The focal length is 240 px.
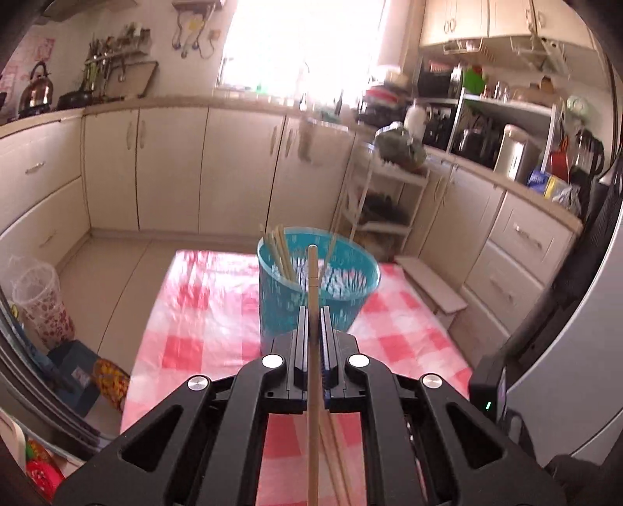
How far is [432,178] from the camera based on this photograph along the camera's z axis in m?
1.081

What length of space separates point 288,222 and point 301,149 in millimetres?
410

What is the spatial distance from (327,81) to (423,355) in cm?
180.0

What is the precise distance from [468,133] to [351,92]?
0.945 m

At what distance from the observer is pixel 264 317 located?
0.849 ft

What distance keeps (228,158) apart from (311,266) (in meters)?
1.091

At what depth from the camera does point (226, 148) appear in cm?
101.6

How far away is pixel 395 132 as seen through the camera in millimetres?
948

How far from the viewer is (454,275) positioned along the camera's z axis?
94.3 cm

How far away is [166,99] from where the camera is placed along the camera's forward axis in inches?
31.43

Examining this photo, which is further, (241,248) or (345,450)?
(241,248)

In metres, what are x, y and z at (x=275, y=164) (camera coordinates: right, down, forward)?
(-0.166, -0.437, 1.118)

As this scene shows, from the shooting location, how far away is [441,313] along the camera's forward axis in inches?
30.73

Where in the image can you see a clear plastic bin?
(39, 300)

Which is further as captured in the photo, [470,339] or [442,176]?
[442,176]

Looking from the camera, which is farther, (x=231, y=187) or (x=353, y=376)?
(x=231, y=187)

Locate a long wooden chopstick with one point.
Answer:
[312, 273]

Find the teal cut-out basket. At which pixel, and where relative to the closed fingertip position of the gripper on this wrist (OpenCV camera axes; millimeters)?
(351, 300), offset (37, 7, 79)

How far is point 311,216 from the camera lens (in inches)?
51.91

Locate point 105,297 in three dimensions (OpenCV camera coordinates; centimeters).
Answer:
(-88.3, 19.4, 74.1)
